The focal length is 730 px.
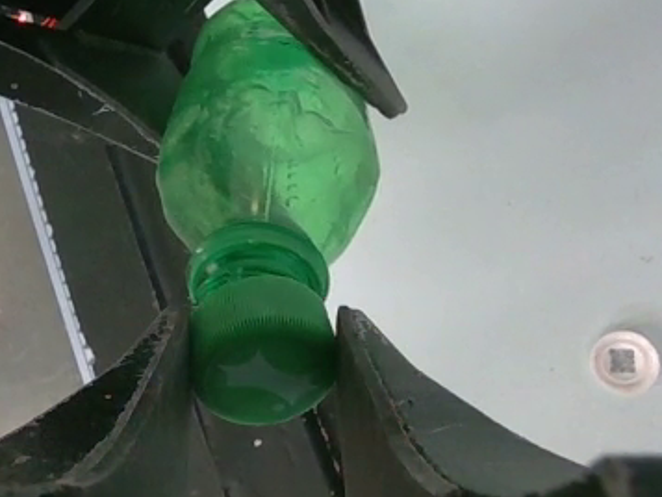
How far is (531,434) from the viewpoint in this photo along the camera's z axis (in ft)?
1.24

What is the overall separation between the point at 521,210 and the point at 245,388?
28.6 cm

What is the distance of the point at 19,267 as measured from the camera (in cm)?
46.8

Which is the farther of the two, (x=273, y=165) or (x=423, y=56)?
(x=423, y=56)

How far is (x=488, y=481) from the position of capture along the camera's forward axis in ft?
0.22

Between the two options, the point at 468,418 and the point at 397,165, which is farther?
the point at 397,165

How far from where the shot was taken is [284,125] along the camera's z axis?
18.7cm

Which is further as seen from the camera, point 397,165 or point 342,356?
point 397,165

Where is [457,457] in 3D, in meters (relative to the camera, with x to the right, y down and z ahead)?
(0.013, 0.022, 0.076)

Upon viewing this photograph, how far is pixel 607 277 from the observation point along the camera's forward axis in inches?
14.90

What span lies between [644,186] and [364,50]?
0.696ft

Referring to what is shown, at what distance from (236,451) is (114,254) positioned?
14.4 centimetres

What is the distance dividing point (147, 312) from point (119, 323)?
2.1 centimetres

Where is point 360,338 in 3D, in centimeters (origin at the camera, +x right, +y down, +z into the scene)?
(0.5, 1.5, 12.4)

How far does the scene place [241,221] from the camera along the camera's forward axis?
0.17 meters

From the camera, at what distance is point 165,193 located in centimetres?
19.7

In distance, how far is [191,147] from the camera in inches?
7.47

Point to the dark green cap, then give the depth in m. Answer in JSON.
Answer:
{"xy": [260, 358], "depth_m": 0.134}
